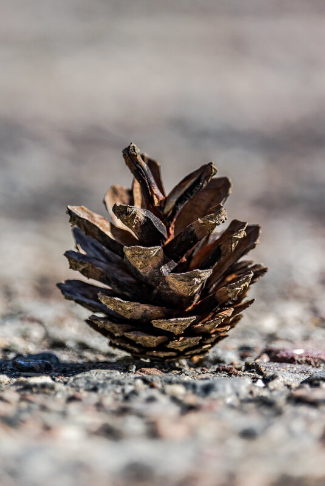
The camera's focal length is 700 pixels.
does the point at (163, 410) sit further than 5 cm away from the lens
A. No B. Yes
B. Yes
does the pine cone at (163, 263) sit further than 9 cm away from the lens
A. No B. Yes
B. Yes
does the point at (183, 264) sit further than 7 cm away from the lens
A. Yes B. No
A. Yes
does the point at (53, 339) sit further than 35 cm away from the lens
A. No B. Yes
A. No
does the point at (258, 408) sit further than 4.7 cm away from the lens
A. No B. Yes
B. Yes
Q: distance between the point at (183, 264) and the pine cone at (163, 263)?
0.8 cm
